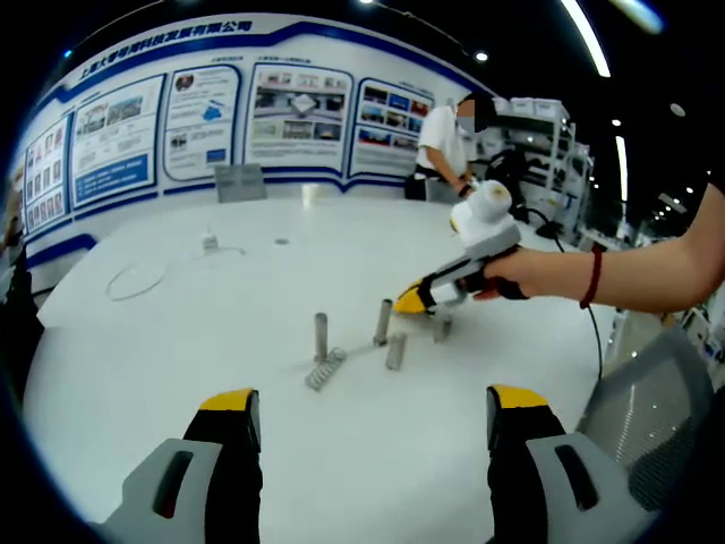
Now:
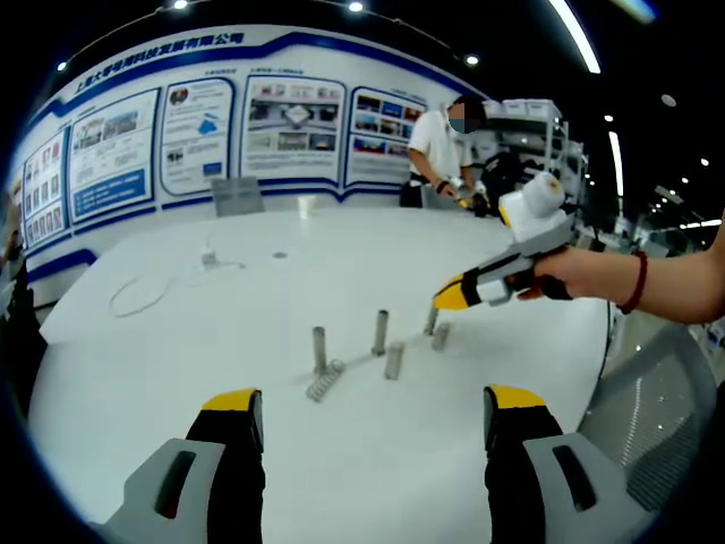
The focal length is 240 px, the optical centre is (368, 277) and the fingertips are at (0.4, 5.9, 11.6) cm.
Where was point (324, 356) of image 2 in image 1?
[325, 344]
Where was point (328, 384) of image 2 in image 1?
[328, 373]
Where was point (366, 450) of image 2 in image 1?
[366, 443]
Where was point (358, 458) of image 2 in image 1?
[358, 451]
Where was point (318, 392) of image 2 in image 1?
[319, 381]
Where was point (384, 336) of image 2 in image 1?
[387, 325]
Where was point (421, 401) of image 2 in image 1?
[423, 394]
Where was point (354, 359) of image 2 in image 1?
[355, 348]
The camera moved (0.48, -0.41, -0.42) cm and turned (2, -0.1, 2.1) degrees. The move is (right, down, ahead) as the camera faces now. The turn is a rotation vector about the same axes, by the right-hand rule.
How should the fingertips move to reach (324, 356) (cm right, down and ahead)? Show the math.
Same point in image 1: (325, 344)
Lens distortion: small
Corrected for the turn = (325, 344) rotated by (-2, 0.1, -2.1) degrees = (328, 355)
Disparity in x = 328 - 324 = 4 px, too small to triangulate
Depth by eye ≈ 22.8 cm
Right of the camera ≈ -4.4 cm
Down from the camera ≈ 7.9 cm
From the fingertips = (right, down, depth) - fingertips = (-4.4, 7.9, 22.8) - (0.4, 5.9, 11.6) = (-4.8, 2.0, 11.2) cm
Between the fingers? no
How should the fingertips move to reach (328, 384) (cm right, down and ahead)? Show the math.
Same point in image 1: (328, 373)
Lens distortion: small
Corrected for the turn = (328, 373) rotated by (-2, 0.1, -2.1) degrees = (332, 384)
Disparity in x = 332 - 328 = 4 px, too small to triangulate
Depth by eye ≈ 22.5 cm
Right of the camera ≈ -4.1 cm
Down from the camera ≈ 10.9 cm
From the fingertips = (right, down, depth) - fingertips = (-4.1, 10.9, 22.5) - (0.4, 5.9, 11.6) = (-4.5, 5.0, 10.9) cm
Between the fingers? no
